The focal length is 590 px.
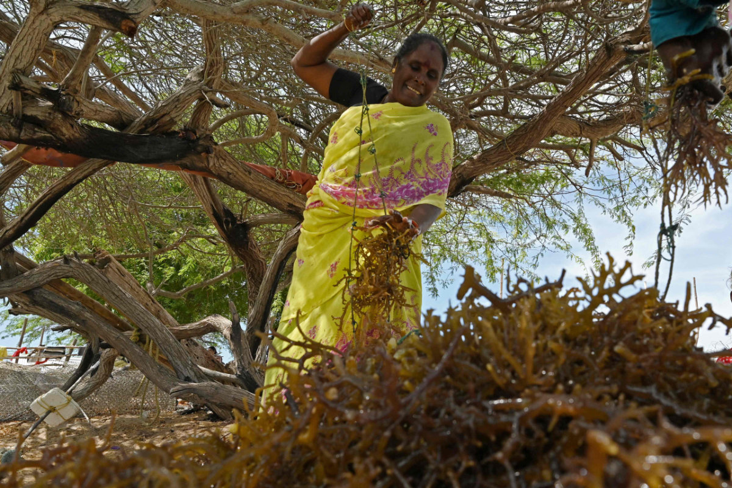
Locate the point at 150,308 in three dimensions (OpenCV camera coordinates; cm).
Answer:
(-203, 61, 555)

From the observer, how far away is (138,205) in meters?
7.20

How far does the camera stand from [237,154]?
7.09 meters

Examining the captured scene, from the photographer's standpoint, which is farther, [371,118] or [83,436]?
[83,436]

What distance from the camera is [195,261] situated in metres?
10.1

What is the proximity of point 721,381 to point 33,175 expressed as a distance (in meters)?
7.14

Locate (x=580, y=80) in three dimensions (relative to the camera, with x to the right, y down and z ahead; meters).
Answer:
(1.59, -1.21, 4.37)

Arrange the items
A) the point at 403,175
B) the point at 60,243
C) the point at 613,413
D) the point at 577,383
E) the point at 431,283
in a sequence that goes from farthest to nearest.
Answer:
the point at 431,283
the point at 60,243
the point at 403,175
the point at 577,383
the point at 613,413

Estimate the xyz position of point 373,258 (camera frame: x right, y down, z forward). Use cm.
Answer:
(3, 5, 198)

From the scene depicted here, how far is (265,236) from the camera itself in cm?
873

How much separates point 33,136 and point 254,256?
2.55m

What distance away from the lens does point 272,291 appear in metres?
5.79

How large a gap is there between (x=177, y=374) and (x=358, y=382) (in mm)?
4261

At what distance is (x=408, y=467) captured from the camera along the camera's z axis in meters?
0.69

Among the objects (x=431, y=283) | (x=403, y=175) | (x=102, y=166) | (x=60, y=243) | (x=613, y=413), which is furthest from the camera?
(x=431, y=283)

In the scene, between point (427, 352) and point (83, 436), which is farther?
point (83, 436)

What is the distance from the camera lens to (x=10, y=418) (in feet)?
18.9

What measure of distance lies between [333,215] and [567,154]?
463cm

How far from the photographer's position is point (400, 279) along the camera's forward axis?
229 centimetres

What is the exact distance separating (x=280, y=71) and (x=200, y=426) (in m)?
3.20

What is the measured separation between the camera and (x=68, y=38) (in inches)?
190

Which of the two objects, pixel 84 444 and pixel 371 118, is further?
pixel 371 118

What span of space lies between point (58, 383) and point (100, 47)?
3.93 m
